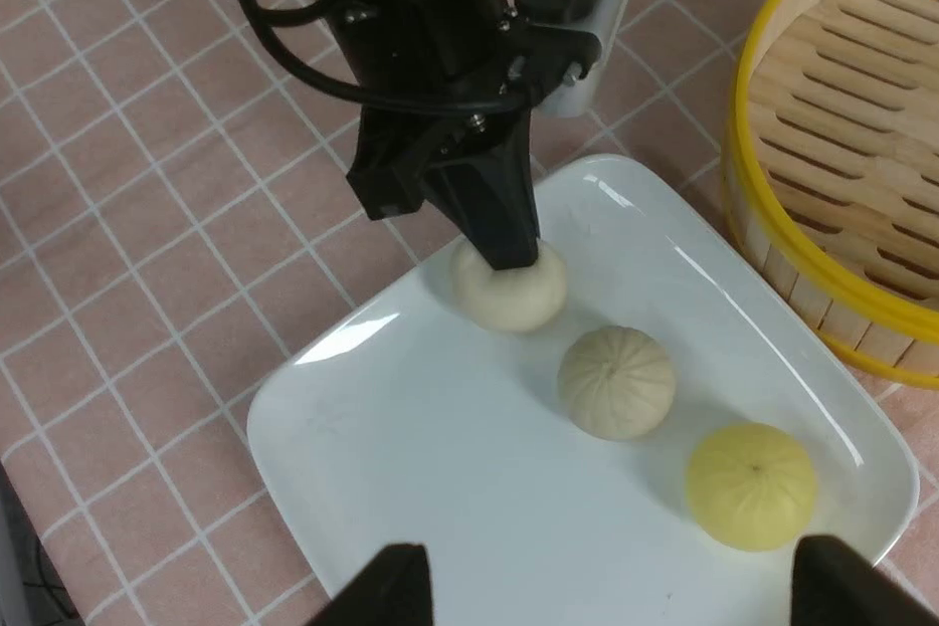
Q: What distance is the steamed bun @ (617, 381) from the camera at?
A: 39.4 cm
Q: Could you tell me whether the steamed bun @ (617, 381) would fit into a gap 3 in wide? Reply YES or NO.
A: YES
